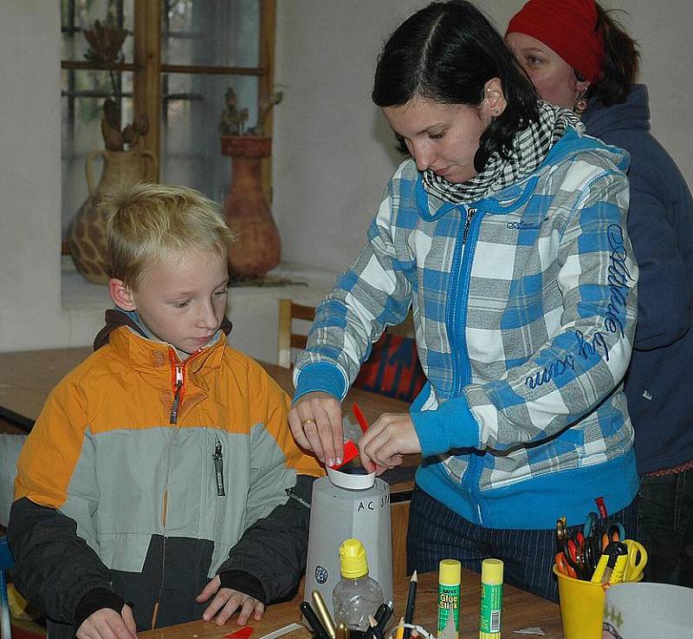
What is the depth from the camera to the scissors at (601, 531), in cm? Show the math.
Edges: (583, 531), (625, 531)
True span across the line of sight ≈ 5.2 cm
Apparent span = 625 - 583 = 42 px
Focal length ≈ 1040 px
Depth = focal length × true span / apparent span = 1040 × 5.2 / 42 = 128.8 cm
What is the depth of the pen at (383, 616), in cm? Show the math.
Edges: (391, 605), (379, 631)
True span across the line of sight ≈ 3.1 cm
Apparent span = √((391 - 379)² + (631 - 605)²) = 29 px
Depth = focal length × true span / apparent span = 1040 × 3.1 / 29 = 111.2 cm
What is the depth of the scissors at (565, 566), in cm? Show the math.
Edges: (557, 553), (573, 578)
True span across the line of sight ≈ 3.4 cm
Apparent span = √((573 - 557)² + (578 - 553)²) = 30 px
Depth = focal length × true span / apparent span = 1040 × 3.4 / 30 = 117.9 cm
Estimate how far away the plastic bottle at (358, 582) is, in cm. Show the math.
Edges: (348, 539), (348, 638)
True span across the line of sight ≈ 11.3 cm
Apparent span = 638 - 539 = 99 px
Depth = focal length × true span / apparent span = 1040 × 11.3 / 99 = 118.7 cm
